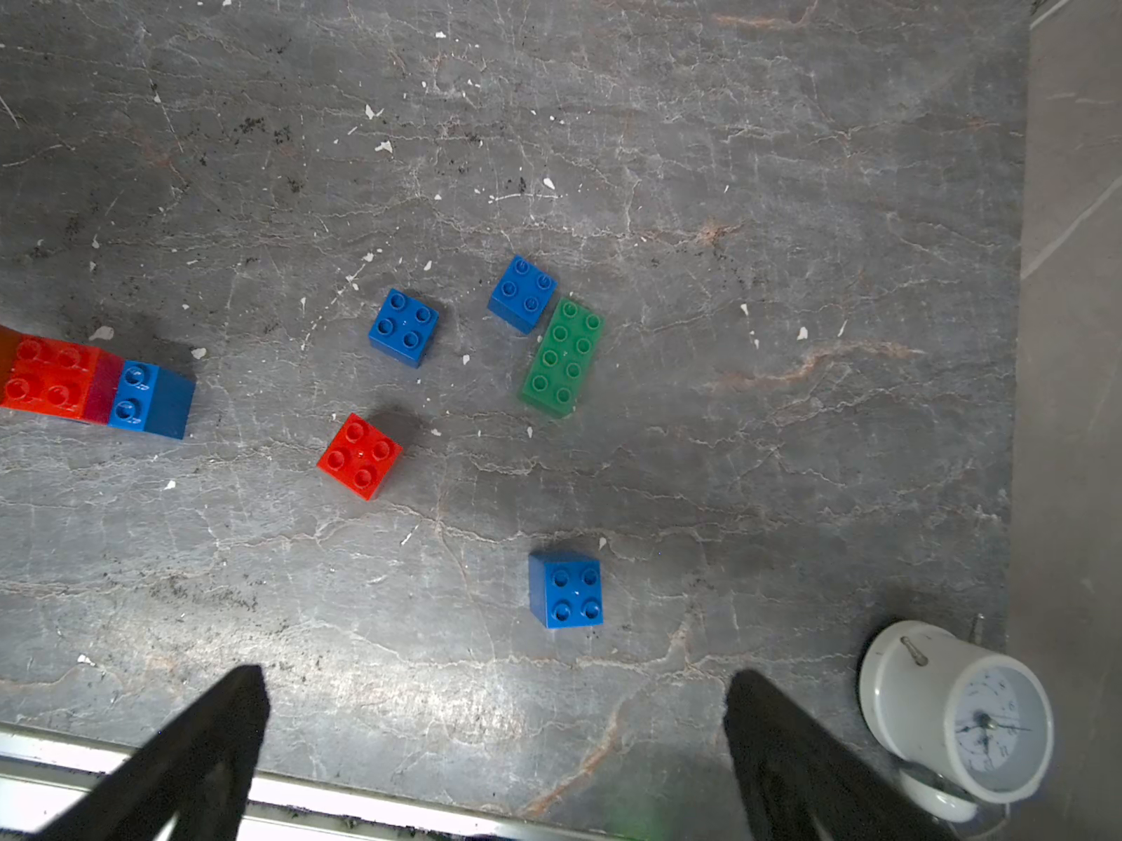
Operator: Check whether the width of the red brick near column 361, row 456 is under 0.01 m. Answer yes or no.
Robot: No
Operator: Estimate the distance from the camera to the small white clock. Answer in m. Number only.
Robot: 0.267
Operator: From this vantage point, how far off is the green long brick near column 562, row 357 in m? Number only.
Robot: 0.289
